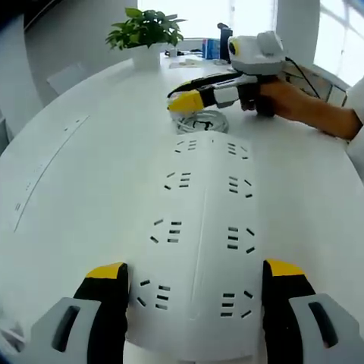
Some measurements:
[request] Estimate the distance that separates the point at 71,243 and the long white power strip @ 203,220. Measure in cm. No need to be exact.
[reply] My estimate is 14 centimeters.
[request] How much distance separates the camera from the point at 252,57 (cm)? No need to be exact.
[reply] Around 15 centimeters.
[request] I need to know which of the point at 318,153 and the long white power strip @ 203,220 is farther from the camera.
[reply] I'd go with the point at 318,153.
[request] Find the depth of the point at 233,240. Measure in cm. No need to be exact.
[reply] 10 centimeters or so.
